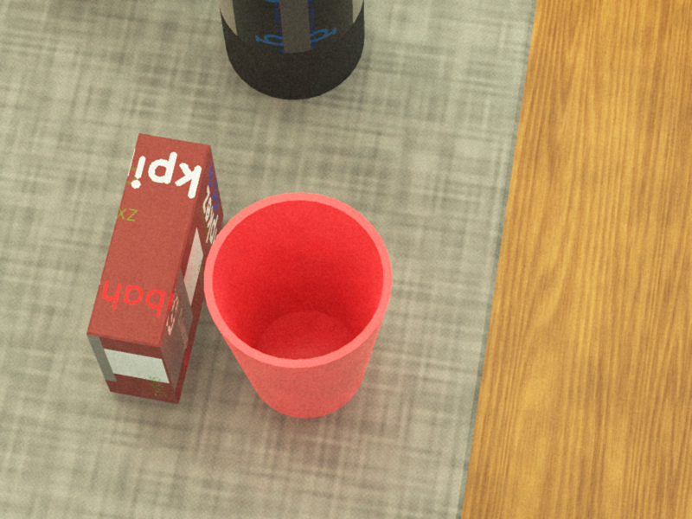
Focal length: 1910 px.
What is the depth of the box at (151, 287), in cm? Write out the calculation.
Real span ≈ 10.5 cm
Edges: (126, 393), (187, 141)
Apparent span = √((187 - 126)² + (393 - 141)²) = 259 px
Distance = focal length × real span / apparent span = 1910 × 10.5 / 259 = 77.4 cm
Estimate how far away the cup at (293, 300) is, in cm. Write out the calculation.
Real span ≈ 6.6 cm
Edges: (205, 271), (378, 329)
Apparent span = √((378 - 205)² + (329 - 271)²) = 182 px
Distance = focal length × real span / apparent span = 1910 × 6.6 / 182 = 69.3 cm
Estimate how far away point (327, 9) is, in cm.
74.8
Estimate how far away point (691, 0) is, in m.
1.821
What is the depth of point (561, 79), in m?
1.791
